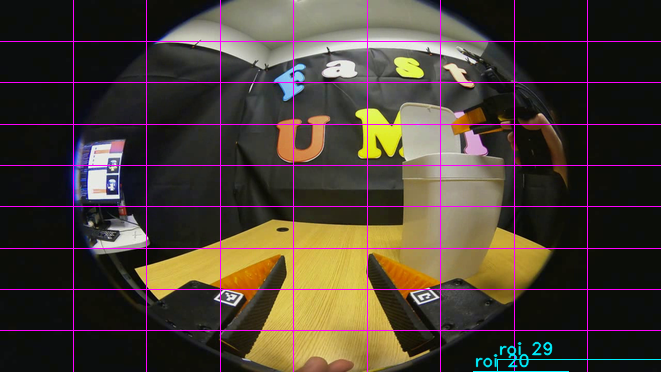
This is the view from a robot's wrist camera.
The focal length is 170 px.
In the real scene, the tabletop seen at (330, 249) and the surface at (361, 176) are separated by 15 inches, point to point.
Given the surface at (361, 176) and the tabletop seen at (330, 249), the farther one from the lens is the surface at (361, 176).
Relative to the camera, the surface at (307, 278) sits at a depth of 12 inches.
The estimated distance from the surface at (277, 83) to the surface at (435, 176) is 43 inches.
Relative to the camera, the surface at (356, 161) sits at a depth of 28 inches.
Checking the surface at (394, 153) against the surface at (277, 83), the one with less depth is the surface at (394, 153).
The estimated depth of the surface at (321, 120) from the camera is 30 inches.
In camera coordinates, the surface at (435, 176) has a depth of 8 inches.
